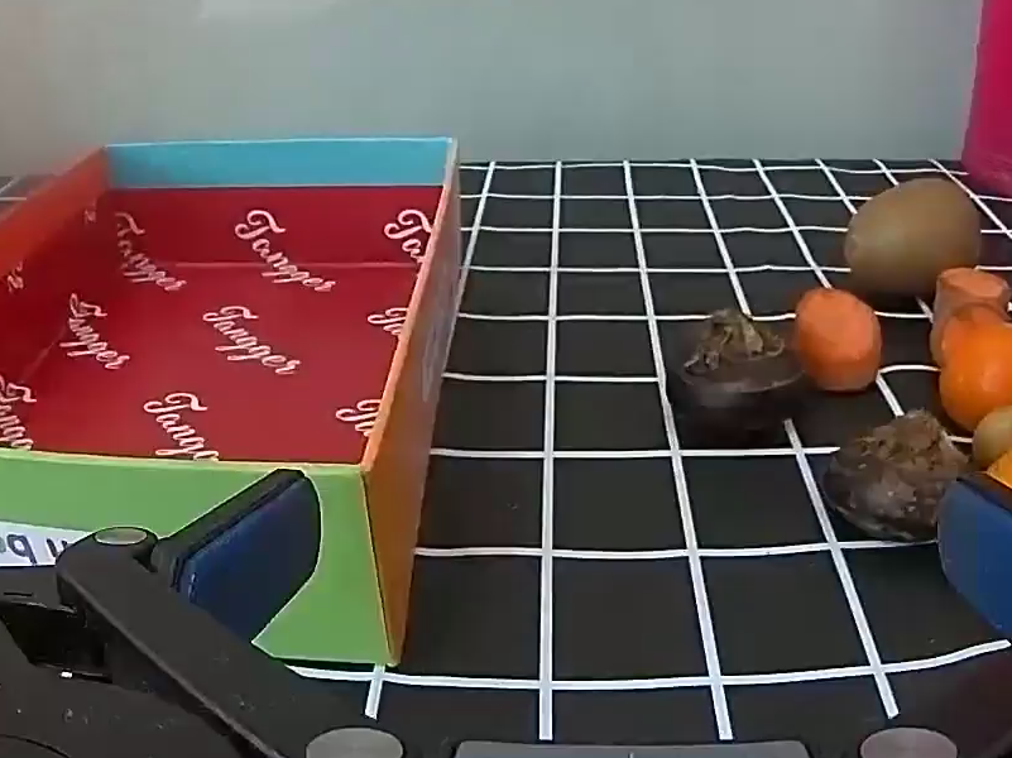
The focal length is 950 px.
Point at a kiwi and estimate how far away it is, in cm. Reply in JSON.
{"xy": [917, 231], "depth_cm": 37.5}
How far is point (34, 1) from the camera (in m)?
0.531
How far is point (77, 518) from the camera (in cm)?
17.3
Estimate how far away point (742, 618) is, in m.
0.223
